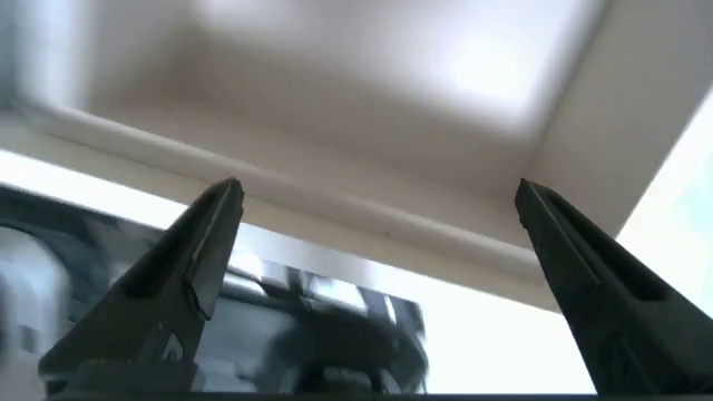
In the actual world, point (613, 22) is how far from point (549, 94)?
That's roughly 0.063 m.
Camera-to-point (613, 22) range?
Somewhere near 0.265 m.
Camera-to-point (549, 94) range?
About 0.302 m.
